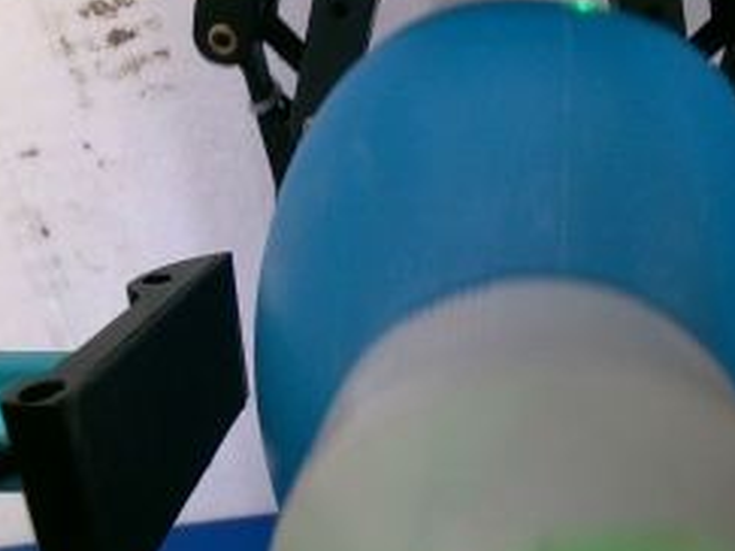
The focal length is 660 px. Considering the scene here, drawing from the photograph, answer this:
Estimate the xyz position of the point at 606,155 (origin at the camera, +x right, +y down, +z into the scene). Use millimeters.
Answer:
(26, -13, 69)

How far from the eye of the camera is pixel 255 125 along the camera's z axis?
0.26 meters

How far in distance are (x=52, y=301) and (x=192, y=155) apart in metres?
0.09

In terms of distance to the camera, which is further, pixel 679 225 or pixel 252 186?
pixel 252 186

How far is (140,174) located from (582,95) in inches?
9.23

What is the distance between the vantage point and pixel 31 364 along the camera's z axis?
0.09m

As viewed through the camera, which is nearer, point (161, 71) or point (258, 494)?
point (161, 71)

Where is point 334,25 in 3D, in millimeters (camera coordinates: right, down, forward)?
(-6, -49, 131)

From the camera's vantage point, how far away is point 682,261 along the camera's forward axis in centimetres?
6.8

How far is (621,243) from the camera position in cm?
6.8

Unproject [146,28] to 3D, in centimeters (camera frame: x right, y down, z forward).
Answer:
(-8.0, -9.1, 25.7)

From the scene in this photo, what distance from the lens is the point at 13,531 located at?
0.34 meters

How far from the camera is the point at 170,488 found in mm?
88

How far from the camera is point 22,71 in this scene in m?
0.27

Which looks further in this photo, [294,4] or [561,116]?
[294,4]

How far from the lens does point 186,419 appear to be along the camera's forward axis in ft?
0.30

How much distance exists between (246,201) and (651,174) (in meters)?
0.22

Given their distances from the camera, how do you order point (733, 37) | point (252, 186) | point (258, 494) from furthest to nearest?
point (258, 494), point (252, 186), point (733, 37)

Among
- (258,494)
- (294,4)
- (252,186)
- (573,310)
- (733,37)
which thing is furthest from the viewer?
(258,494)

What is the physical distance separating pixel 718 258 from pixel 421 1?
0.644 feet

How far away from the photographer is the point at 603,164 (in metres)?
0.07

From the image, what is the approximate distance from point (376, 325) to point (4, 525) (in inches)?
13.47
